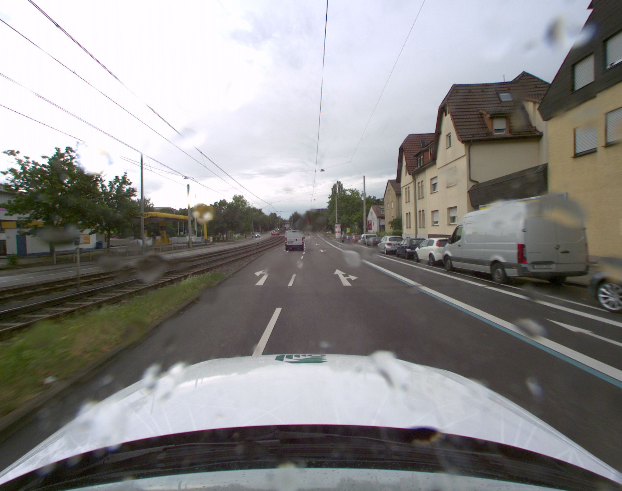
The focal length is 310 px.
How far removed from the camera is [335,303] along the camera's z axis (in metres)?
7.19

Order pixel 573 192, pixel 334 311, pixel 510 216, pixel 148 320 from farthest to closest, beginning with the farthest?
pixel 573 192, pixel 510 216, pixel 334 311, pixel 148 320

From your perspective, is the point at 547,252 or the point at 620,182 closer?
the point at 547,252

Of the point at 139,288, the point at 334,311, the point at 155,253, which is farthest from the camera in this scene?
the point at 155,253

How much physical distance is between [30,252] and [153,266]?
63.4ft

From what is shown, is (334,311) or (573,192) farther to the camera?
(573,192)

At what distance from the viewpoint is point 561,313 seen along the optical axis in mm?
6416

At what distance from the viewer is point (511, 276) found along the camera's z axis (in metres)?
10.0

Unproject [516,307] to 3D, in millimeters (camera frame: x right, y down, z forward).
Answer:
(4322, 1280, 6784)

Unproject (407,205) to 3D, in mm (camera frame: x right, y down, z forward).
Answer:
(11972, -4937, 39254)

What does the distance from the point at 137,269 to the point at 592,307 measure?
1878 centimetres

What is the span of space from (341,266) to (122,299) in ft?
34.4

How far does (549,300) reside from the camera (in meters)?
7.70

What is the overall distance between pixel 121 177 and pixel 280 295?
30.9m

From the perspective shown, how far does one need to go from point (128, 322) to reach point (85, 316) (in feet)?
3.52

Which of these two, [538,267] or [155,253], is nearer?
[538,267]

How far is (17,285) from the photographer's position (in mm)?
12394

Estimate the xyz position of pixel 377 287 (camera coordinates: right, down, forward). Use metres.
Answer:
(1.98, 1.25, 9.45)

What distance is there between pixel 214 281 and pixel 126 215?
26.3 m

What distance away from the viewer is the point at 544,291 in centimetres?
879

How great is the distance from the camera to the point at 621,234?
1201 centimetres

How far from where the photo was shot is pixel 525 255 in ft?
30.8

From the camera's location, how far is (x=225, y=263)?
18279 mm
